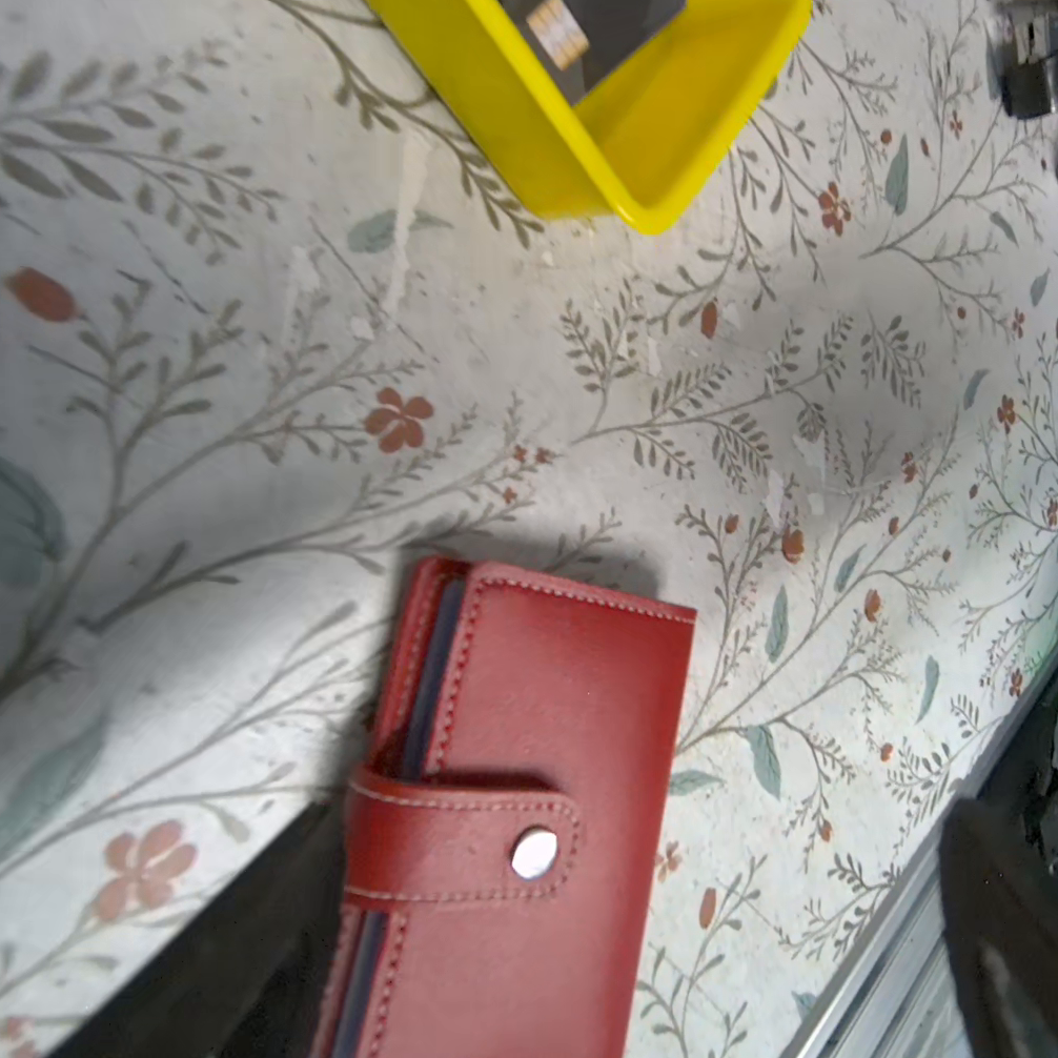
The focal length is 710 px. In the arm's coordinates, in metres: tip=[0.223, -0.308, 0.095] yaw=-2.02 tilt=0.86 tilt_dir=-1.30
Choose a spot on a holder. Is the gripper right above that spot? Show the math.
Holder: pixel (514, 814)
Where the gripper would land: (440, 727)
Gap right in the image ≈ 0.014 m
Gap up in the image ≈ -0.019 m
Image right, in the arm's axes = (cos(yaw), sin(yaw)) = (cos(-2.02), sin(-2.02)) = (-0.434, -0.901)
Image up, in the arm's axes = (-sin(yaw), cos(yaw)) = (0.901, -0.434)
Move = gap right * image right + gap up * image up = 0.014 * (-0.434, -0.901) + (-0.019) * (0.901, -0.434) = (-0.023, -0.004) m
Goal = tip + move = (0.223, -0.308) + (-0.023, -0.004) = (0.200, -0.312) m
Distance to move = sqrt((-0.023)^2 + (-0.004)^2) = 0.023 m
Lined up (within 0.02 m)? 0.023 >= 0.02, so no
